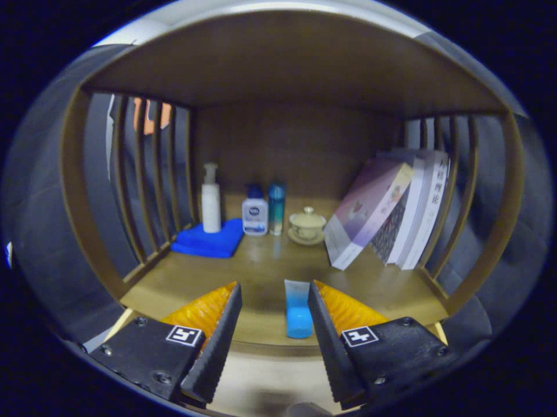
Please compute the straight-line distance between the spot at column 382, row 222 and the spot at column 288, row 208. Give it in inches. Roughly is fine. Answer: Around 9 inches
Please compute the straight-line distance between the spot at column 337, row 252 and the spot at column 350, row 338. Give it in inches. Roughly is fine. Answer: Around 11 inches
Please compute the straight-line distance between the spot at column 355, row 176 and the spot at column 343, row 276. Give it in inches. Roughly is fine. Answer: Around 11 inches
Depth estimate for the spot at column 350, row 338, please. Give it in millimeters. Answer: Around 58 millimeters
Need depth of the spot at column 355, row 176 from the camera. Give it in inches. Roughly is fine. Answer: Around 16 inches
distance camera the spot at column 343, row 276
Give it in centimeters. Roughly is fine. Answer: Around 29 centimeters
